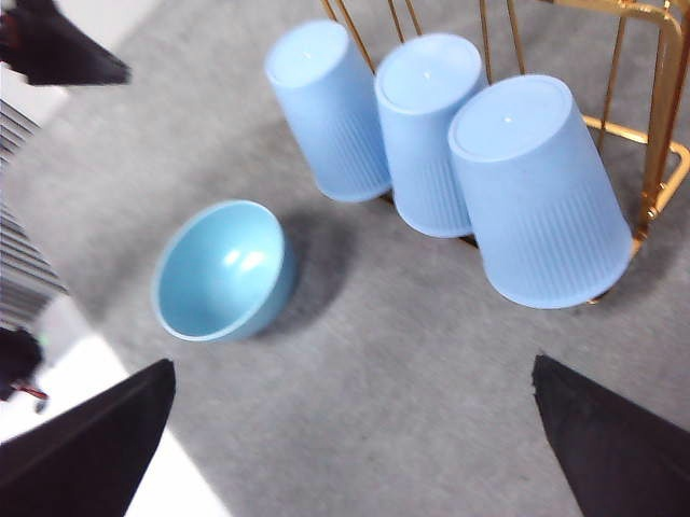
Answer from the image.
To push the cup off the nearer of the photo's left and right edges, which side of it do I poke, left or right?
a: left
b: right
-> a: left
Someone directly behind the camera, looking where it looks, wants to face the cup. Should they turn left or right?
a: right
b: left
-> a: right
